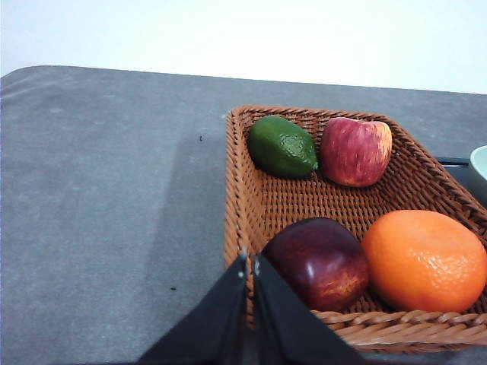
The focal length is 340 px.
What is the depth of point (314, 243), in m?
0.20
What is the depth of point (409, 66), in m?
0.72
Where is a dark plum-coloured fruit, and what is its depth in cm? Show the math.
Position in the image: (321, 261)
Edge pixels: (291, 225), (355, 301)
Apparent size = sqrt((355 - 291)**2 + (301 - 225)**2) = 99 px
Actual size ~ 5.8 cm
Distance from the camera = focal length * actual size / apparent size = 340 * 5.8 / 99 = 19.9 cm
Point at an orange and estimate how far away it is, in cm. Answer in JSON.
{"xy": [426, 261], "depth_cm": 20.6}
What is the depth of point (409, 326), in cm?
16.9
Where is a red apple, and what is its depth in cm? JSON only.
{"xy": [355, 150], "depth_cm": 33.0}
